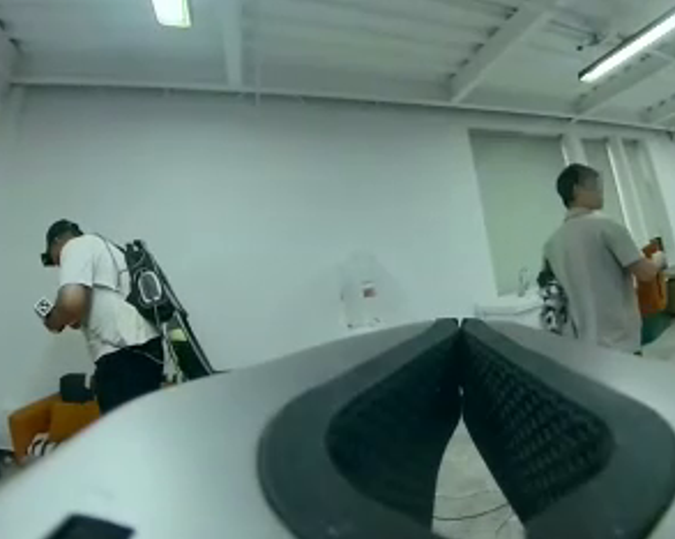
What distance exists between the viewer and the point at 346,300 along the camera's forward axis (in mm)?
2652

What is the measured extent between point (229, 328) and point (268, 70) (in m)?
1.993

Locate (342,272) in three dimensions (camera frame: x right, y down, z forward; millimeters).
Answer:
(33, 27, 2729)

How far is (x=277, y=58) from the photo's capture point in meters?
2.542

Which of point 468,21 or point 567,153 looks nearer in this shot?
point 468,21

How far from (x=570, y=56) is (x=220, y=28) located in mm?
3021

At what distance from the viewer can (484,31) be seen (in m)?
2.045

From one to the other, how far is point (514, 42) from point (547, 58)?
2.650ft

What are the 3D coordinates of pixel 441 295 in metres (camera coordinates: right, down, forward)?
(0.861, 0.253, 2.987)

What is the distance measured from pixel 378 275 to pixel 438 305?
1.911ft

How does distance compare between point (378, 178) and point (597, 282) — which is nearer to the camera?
point (597, 282)

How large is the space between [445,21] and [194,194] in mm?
2287

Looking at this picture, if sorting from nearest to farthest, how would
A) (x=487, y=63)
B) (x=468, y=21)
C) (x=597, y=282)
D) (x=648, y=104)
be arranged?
(x=597, y=282) < (x=468, y=21) < (x=487, y=63) < (x=648, y=104)

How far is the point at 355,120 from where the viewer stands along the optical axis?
290.5 cm

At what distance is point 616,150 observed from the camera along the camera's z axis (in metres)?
3.431

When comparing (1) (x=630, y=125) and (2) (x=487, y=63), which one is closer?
(2) (x=487, y=63)

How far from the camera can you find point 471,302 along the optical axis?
3.033 metres

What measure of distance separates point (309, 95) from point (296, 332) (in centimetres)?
186.2

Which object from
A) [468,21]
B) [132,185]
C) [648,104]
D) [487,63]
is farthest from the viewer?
[648,104]

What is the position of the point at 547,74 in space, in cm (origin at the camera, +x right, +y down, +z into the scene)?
(201.6, -185.2, 261.6)

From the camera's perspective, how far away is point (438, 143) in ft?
9.991

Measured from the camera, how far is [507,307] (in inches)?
105.99

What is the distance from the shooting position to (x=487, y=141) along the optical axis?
3164 mm
